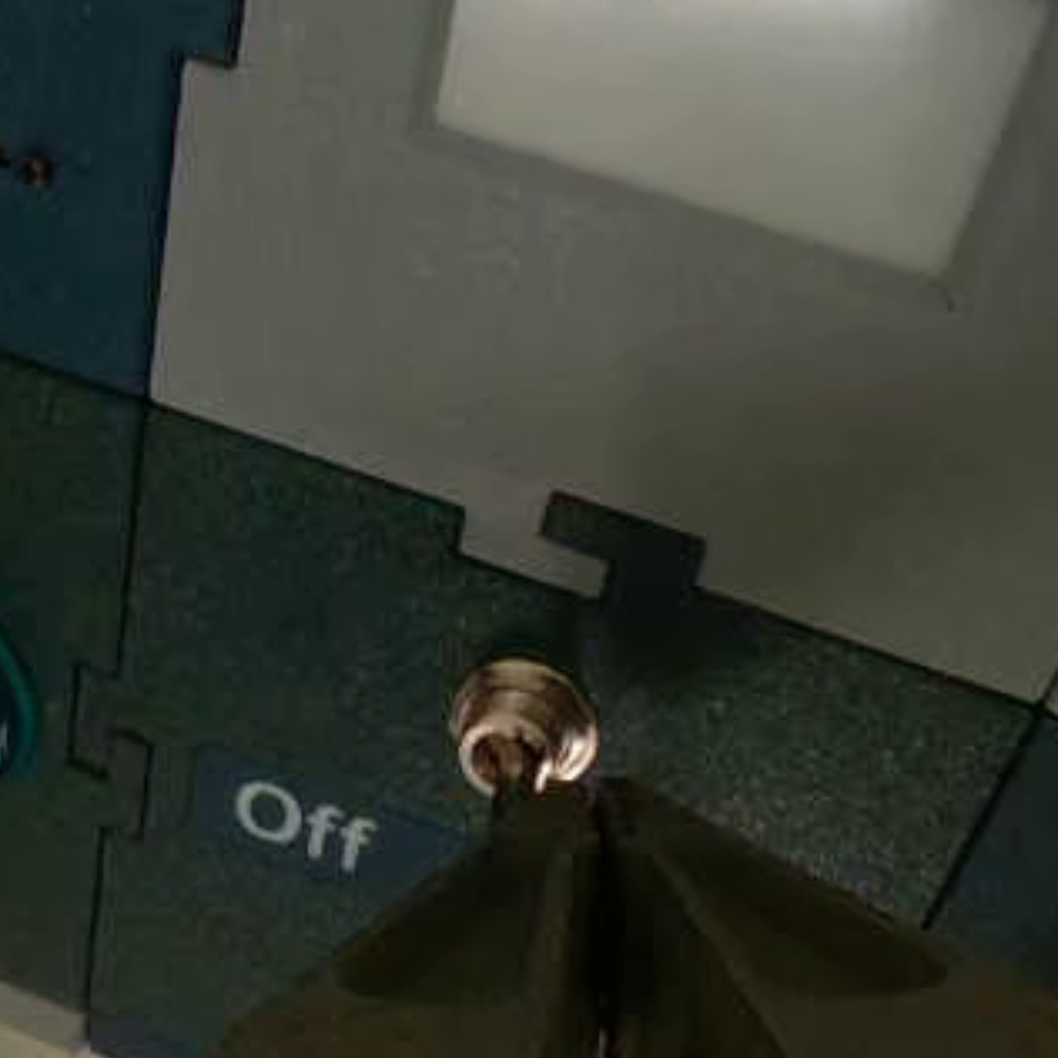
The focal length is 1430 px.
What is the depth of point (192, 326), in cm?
15.0
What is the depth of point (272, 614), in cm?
16.4
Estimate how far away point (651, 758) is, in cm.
15.9
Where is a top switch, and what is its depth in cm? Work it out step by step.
Pixel: (523, 734)
Opposite edges: (450, 729), (597, 719)
Size in pixels = √((597 - 450)² + (729 - 719)²) = 147 px
True size ≈ 1.6 cm
Distance = focal length · true size / size in pixels = 1430 · 1.6 / 147 = 15.6 cm
